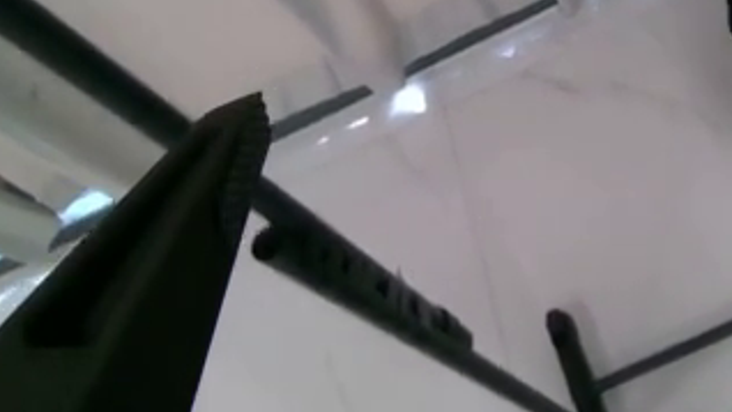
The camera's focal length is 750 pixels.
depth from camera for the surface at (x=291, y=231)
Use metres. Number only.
0.478
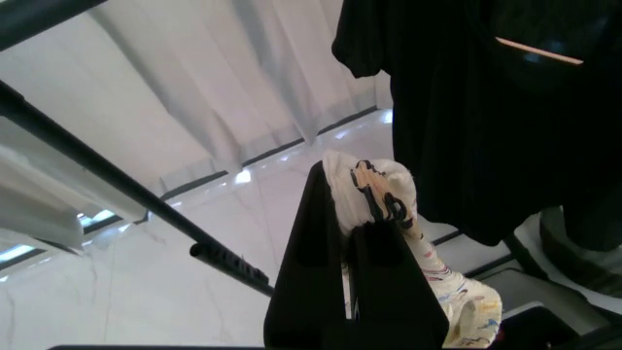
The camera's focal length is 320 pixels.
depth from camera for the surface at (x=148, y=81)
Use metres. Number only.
1.105
